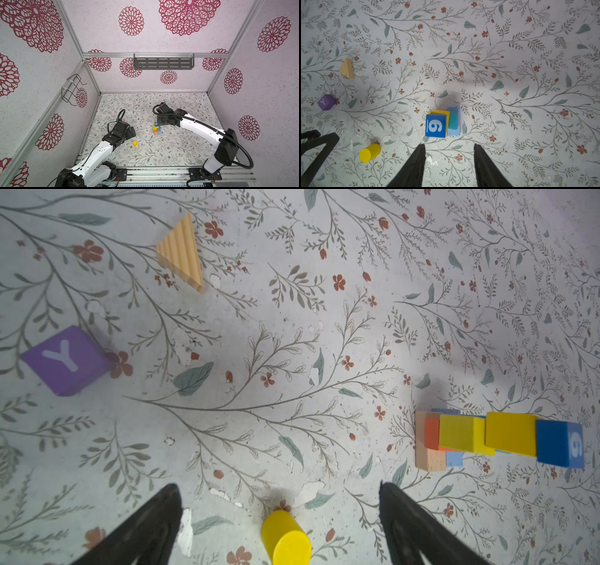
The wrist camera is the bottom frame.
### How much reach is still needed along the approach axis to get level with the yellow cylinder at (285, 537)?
23 mm

